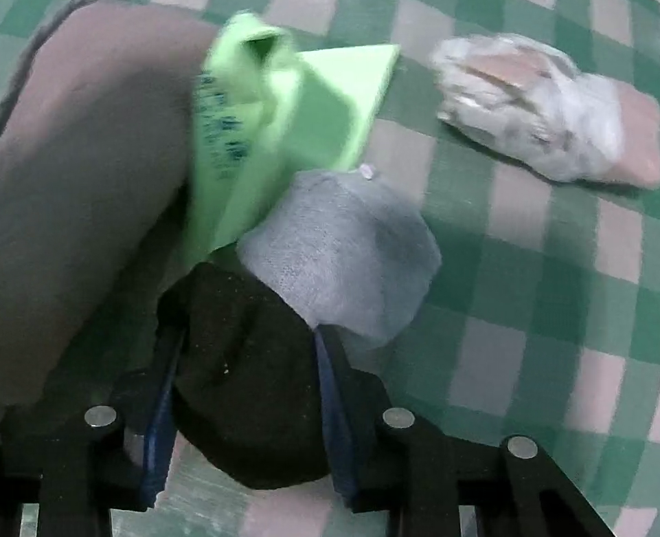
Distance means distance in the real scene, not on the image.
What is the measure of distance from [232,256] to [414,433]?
0.248 feet

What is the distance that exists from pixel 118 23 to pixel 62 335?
0.137 meters

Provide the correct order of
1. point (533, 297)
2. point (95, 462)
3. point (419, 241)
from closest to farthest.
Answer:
point (95, 462), point (419, 241), point (533, 297)

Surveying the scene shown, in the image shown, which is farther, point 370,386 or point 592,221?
point 592,221

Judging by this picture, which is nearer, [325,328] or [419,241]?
[325,328]

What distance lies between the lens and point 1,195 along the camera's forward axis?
108mm

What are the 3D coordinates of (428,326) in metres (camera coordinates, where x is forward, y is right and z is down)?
(0.161, 0.039, 0.023)

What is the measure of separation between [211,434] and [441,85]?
0.149 meters

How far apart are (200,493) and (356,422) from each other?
8.7cm

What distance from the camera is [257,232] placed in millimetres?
127

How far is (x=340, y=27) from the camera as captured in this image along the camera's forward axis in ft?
0.570

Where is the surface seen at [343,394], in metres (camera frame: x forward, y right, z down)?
(0.090, 0.003, 0.027)

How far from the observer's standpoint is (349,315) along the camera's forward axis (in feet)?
0.402

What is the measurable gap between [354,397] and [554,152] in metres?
0.125

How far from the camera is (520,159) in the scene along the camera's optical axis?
0.164m

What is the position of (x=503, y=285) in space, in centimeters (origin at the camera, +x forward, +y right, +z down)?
(16.7, 7.3, 0.8)

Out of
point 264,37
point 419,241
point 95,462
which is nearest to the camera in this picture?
point 95,462

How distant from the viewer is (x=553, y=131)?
138 millimetres

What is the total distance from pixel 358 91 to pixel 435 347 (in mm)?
109

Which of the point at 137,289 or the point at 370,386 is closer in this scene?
the point at 370,386

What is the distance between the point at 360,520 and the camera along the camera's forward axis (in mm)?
141

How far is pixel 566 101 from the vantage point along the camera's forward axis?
0.440 feet

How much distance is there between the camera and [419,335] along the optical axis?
0.160 m
